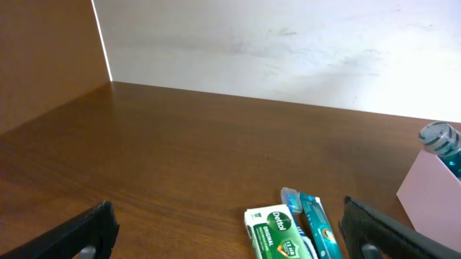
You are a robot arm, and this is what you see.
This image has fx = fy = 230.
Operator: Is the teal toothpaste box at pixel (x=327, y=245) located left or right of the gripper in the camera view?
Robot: right
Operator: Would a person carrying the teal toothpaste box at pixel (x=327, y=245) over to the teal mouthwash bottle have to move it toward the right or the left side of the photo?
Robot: right
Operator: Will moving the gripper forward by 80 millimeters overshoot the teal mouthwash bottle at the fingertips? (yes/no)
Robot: no
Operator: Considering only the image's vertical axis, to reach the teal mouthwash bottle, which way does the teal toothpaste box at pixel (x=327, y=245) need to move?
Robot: up
